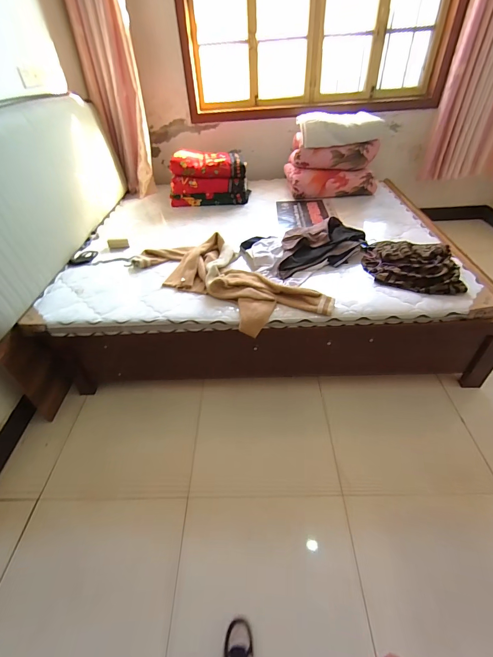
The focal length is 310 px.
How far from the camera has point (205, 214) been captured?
77.83 inches

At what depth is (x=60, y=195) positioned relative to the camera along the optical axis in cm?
153.9

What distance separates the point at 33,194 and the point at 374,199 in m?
1.834

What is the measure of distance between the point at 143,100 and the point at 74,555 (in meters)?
2.463

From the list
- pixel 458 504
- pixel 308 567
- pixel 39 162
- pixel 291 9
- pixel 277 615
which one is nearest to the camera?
pixel 277 615

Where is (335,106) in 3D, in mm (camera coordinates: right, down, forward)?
(614, -1527, 2154)

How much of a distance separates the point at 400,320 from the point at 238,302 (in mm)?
645

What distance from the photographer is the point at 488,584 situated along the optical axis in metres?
0.981

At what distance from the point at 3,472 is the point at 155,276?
995 mm

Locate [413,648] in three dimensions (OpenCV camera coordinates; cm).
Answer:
(47.3, 90.7, 88.6)

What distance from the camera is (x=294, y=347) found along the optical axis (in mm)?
1524

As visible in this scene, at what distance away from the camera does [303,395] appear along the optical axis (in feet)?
4.883

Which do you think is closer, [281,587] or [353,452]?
[281,587]

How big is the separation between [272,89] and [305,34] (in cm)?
32.6

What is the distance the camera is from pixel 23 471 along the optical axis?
124.7 cm

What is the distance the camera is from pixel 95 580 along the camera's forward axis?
991 millimetres

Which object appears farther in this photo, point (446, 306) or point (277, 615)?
point (446, 306)

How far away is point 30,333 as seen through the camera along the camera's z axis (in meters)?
1.288

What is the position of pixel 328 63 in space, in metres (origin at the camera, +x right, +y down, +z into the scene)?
(0.519, -1.679, 1.983)

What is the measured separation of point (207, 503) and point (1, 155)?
5.154 ft

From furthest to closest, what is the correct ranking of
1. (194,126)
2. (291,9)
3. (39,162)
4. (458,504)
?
(194,126) → (291,9) → (39,162) → (458,504)

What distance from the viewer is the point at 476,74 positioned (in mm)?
1806

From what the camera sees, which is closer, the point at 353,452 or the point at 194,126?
the point at 353,452
